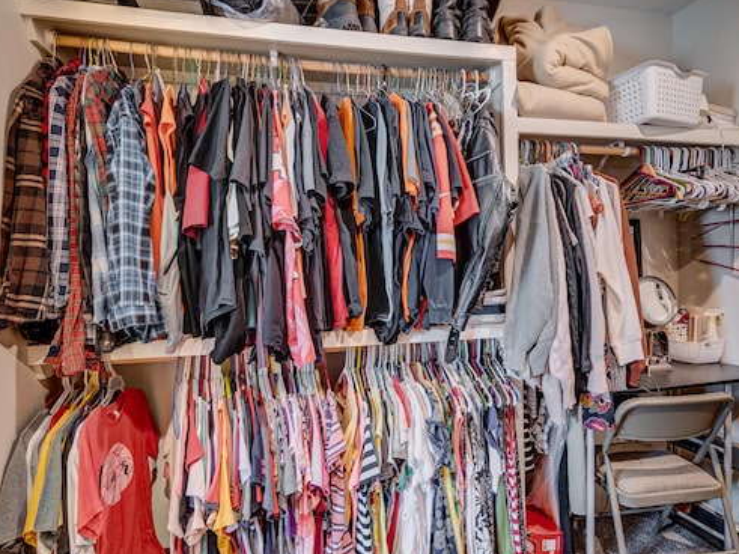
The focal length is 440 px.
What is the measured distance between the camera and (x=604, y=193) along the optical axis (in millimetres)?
1538

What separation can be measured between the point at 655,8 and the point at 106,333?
2908mm

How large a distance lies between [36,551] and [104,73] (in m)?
1.33

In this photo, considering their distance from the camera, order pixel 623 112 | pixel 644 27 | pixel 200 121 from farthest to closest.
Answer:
pixel 644 27, pixel 623 112, pixel 200 121

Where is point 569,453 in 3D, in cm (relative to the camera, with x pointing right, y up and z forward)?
(82, -72, 174)

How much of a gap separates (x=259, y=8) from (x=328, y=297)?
0.90m

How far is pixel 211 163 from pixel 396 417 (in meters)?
0.98

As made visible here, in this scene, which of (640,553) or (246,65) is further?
(640,553)

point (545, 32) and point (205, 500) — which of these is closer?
point (205, 500)

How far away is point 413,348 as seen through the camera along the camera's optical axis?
1.71 m

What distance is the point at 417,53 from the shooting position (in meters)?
1.50

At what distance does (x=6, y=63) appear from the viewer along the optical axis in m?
1.23

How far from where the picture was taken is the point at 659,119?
1.76 metres

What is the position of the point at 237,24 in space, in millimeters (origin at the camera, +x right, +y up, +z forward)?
(-401, 774, 1389)

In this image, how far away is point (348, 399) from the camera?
155cm

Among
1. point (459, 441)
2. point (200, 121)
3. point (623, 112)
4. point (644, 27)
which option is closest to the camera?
point (200, 121)

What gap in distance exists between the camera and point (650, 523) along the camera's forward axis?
2.06 metres

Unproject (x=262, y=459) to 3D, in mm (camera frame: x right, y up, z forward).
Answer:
(-329, -572, 1400)

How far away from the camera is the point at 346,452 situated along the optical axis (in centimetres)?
149

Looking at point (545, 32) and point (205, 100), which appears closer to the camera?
point (205, 100)

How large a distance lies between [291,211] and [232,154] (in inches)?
9.0

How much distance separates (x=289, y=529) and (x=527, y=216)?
4.36 feet

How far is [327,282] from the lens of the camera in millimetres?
1367
